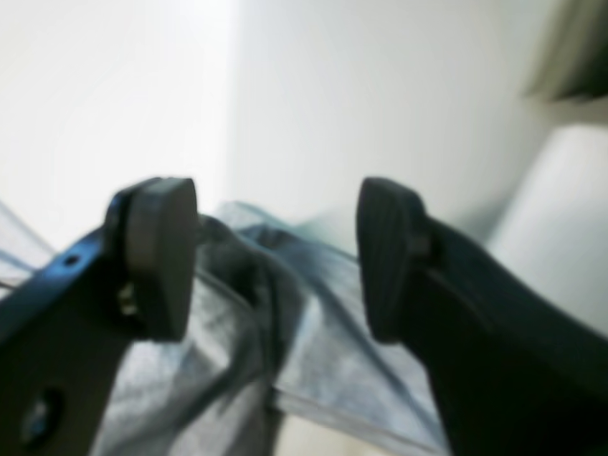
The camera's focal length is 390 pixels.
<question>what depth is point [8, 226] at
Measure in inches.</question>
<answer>11.7 in</answer>
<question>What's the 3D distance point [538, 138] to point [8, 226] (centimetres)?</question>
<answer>37.5 cm</answer>
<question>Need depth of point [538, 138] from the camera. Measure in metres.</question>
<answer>0.226 m</answer>
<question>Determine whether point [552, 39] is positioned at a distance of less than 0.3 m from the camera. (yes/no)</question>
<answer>Yes</answer>
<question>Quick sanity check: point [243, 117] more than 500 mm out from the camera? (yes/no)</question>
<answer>No</answer>
